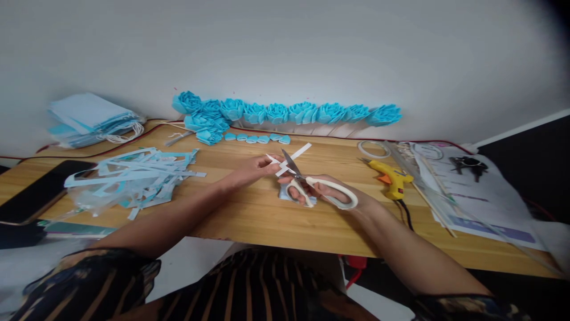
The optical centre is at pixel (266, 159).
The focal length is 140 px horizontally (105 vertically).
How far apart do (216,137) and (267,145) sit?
14.8cm

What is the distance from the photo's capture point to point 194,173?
1.094ft

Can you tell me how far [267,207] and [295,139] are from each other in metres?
0.284

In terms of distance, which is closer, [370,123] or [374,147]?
[370,123]

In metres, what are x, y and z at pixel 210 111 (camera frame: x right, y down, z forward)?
(-0.147, -0.168, 0.368)

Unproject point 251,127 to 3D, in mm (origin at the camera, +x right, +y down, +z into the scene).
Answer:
(-49, -144, 466)

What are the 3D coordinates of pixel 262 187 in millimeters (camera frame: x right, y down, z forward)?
(-10, 85, 330)

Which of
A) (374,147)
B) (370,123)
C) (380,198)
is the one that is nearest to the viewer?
(380,198)

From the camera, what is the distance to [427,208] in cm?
31.7

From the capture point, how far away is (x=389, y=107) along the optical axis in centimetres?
33.0

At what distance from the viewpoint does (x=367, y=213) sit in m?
0.229

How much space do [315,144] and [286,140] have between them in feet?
0.309

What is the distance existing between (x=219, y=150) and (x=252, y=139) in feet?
0.336

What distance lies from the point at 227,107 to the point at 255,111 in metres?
0.072

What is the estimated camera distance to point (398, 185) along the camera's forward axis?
1.060 ft

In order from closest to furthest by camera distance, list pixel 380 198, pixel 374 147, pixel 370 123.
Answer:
pixel 380 198
pixel 370 123
pixel 374 147

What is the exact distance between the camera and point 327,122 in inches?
14.01

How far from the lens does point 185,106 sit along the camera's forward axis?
0.313 m

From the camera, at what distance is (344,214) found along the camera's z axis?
0.958 feet

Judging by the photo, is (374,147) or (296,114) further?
(374,147)

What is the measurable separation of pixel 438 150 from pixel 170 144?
776 mm

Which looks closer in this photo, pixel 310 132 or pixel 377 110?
pixel 377 110

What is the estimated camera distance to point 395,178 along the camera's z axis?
1.111 ft
